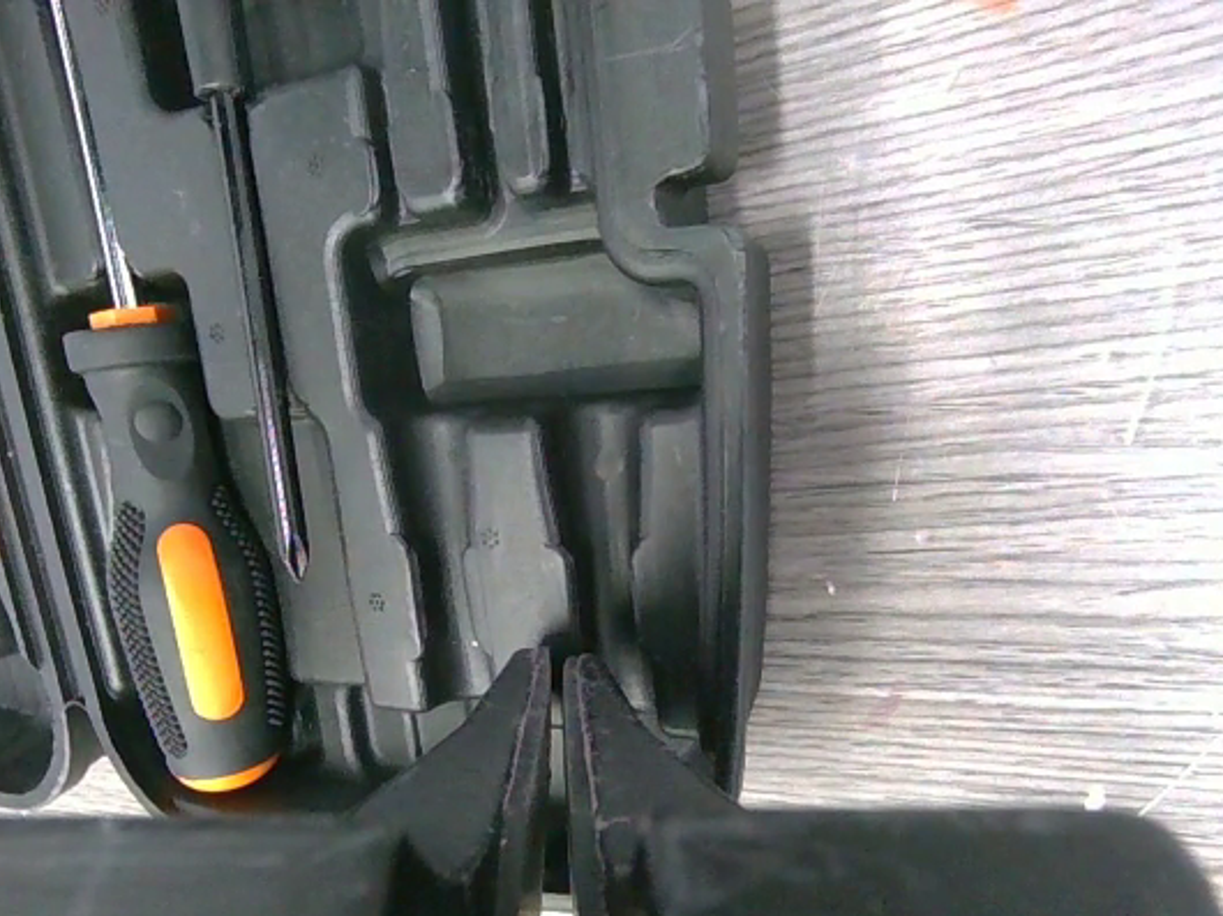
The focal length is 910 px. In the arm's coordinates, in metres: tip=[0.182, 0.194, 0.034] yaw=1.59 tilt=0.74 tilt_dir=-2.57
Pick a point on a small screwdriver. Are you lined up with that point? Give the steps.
Small screwdriver: pixel (194, 601)
Spot straight below the gripper: (559, 669)
Gap right in the picture ≈ -0.076 m
Gap up in the picture ≈ 0.003 m
Picture right, in the arm's axes = (cos(yaw), sin(yaw)) = (cos(1.59), sin(1.59)) = (-0.019, 1.000)
Picture up, in the arm's axes = (-sin(yaw), cos(yaw)) = (-1.000, -0.019)
Move = gap right · picture right + gap up · picture up = -0.076 · (-0.019, 1.000) + 0.003 · (-1.000, -0.019) = (-0.002, -0.076) m
Target = tip + move = (0.182, 0.194) + (-0.002, -0.076) = (0.180, 0.118) m
Distance to move = √((-0.002)² + (-0.076)²) = 0.076 m
Lined up (within 0.02 m)? 0.076 ≥ 0.02, so no
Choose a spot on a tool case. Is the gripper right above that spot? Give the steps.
Tool case: pixel (522, 321)
Spot straight below the gripper: (559, 669)
Gap right in the picture ≈ -0.015 m
Gap up in the picture ≈ 0.055 m
Picture right, in the arm's axes = (cos(yaw), sin(yaw)) = (cos(1.59), sin(1.59)) = (-0.019, 1.000)
Picture up, in the arm's axes = (-sin(yaw), cos(yaw)) = (-1.000, -0.019)
Move = gap right · picture right + gap up · picture up = -0.015 · (-0.019, 1.000) + 0.055 · (-1.000, -0.019) = (-0.055, -0.016) m
Target = tip + move = (0.182, 0.194) + (-0.055, -0.016) = (0.127, 0.178) m
Distance to move = √((-0.055)² + (-0.016)²) = 0.057 m
Lined up (within 0.02 m)? 0.057 ≥ 0.02, so no
